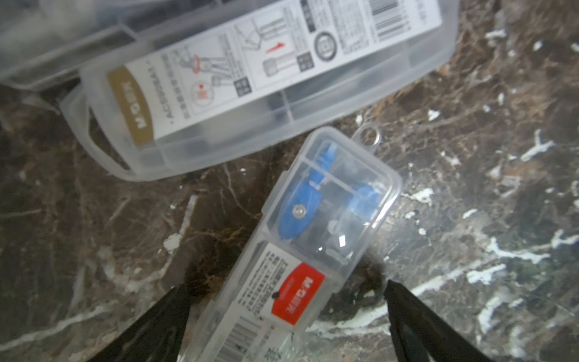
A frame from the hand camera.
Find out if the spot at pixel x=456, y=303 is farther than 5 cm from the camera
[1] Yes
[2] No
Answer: [1] Yes
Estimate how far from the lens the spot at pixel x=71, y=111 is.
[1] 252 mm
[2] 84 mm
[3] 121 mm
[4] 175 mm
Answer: [2] 84 mm
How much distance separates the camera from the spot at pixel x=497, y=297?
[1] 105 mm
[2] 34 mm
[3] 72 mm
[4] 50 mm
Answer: [1] 105 mm
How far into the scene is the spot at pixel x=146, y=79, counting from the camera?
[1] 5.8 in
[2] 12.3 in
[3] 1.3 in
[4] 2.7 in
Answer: [4] 2.7 in
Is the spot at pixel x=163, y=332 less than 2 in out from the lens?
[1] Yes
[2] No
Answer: [2] No
